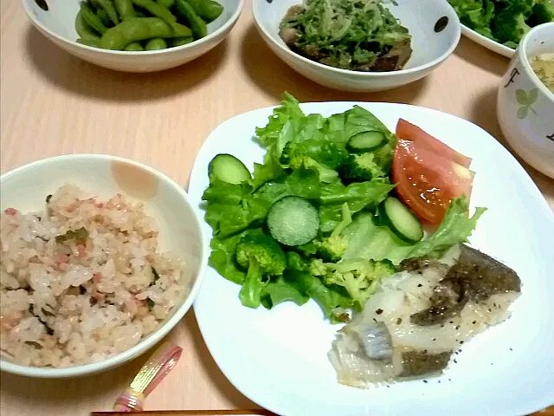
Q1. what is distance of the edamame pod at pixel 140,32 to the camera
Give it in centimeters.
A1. 53.2

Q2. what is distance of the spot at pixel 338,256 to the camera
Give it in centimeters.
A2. 46.0

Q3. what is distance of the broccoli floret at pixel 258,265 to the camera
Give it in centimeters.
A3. 44.5

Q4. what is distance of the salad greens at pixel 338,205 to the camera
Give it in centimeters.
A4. 48.6

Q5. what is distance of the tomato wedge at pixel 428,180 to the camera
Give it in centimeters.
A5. 49.7

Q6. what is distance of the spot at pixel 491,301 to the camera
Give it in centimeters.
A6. 44.8

